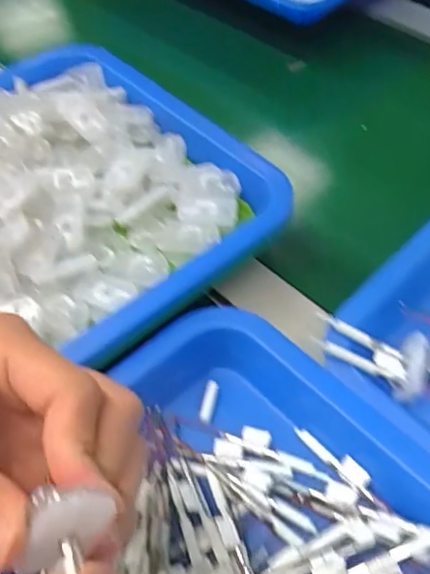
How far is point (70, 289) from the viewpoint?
34.2 centimetres

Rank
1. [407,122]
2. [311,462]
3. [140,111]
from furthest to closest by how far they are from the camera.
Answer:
1. [407,122]
2. [140,111]
3. [311,462]

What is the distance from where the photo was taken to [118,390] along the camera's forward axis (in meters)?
0.205

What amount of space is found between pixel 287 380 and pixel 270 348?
0.78 inches

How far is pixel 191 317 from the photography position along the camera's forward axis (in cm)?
32.9

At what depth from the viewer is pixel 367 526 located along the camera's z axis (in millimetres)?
267

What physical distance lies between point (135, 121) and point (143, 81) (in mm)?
41

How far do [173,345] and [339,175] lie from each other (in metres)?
0.569

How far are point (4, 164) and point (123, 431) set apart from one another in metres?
0.239

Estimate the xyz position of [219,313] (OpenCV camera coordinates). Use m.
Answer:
(0.003, 0.015, 0.329)

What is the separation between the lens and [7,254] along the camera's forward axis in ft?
1.107

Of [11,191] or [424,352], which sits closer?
[424,352]

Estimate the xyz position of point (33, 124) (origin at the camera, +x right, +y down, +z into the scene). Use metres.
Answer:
(-0.115, -0.104, 0.392)

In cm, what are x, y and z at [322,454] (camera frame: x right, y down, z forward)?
(5.5, 8.5, 29.9)

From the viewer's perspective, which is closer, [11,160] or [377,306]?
[377,306]

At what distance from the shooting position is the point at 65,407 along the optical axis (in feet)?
0.597

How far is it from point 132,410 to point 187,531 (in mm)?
104

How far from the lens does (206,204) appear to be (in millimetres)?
377

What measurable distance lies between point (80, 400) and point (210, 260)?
16.4 cm

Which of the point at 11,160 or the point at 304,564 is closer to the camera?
the point at 304,564

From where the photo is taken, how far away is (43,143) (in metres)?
0.391

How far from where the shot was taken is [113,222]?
0.381 m

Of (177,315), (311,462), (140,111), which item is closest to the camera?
(311,462)
